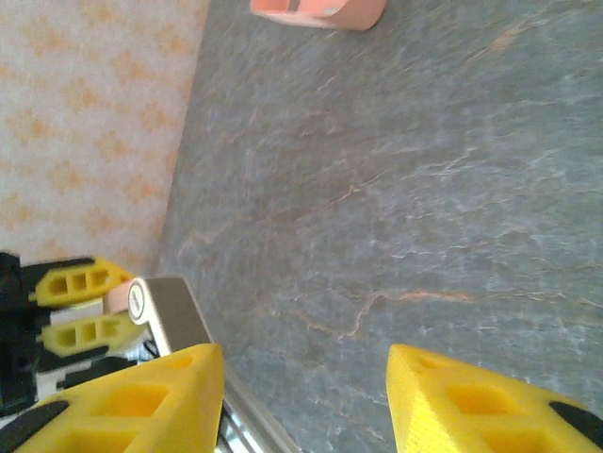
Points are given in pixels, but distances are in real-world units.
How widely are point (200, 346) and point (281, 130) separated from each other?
35.6 centimetres

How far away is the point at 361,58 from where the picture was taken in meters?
0.332

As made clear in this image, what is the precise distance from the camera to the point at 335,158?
13.53 inches

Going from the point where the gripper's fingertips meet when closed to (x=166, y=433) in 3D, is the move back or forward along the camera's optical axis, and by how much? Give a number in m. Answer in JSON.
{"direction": "back", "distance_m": 0.036}

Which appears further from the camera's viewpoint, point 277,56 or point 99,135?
point 99,135

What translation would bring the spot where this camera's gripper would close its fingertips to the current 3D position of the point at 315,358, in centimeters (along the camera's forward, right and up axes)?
(24.2, 0.9, -8.7)

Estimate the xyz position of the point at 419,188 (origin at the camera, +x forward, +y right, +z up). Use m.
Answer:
(0.271, 0.084, 0.026)

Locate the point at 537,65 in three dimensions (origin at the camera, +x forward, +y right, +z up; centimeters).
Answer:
(21.8, 13.9, 9.4)

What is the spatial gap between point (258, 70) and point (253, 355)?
34.9 centimetres

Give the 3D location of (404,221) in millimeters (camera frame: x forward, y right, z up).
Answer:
(278, 75, 2)

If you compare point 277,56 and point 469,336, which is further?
point 277,56

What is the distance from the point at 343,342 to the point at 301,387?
72mm

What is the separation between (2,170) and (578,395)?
29.59 inches

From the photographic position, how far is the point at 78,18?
589 millimetres

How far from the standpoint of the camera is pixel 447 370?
7.5 centimetres

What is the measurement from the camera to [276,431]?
365mm

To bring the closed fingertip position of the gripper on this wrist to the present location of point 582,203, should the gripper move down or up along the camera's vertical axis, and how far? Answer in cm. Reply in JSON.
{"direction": "up", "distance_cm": 4.6}

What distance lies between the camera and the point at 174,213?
63.9cm

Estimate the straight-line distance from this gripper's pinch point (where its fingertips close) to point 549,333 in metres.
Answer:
0.171

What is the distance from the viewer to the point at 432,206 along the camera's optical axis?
26.1 centimetres

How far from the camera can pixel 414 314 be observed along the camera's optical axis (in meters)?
0.262

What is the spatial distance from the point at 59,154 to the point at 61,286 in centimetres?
49.2

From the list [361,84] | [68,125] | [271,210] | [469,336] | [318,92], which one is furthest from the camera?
[68,125]

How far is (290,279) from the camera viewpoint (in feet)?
1.229

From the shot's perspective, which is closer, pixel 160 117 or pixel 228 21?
pixel 228 21

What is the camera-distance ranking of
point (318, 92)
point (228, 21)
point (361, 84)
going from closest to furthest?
1. point (361, 84)
2. point (318, 92)
3. point (228, 21)

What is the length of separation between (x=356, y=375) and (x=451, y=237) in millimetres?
136
